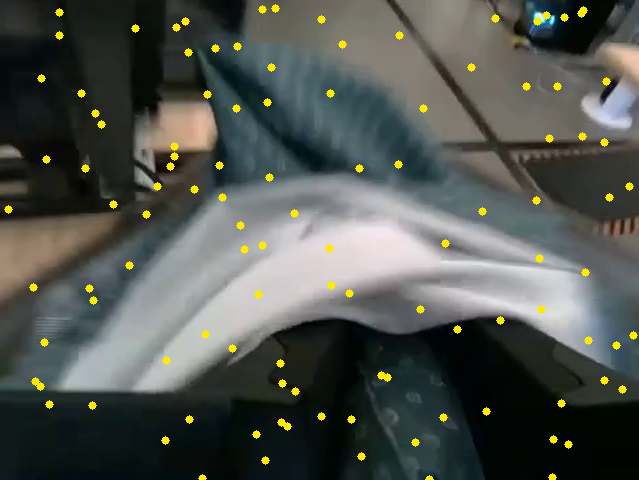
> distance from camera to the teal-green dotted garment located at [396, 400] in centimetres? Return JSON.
{"answer_cm": 9.4}
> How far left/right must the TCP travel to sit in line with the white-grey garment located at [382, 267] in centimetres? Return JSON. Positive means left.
{"left_cm": 0.4}
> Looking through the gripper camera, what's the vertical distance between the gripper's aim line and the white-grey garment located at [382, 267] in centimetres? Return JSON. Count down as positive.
{"down_cm": -1.8}
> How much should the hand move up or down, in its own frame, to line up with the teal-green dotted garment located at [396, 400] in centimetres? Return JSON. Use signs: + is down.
{"down_cm": 1.0}
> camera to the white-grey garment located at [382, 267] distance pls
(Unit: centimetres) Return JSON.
{"answer_cm": 9.2}
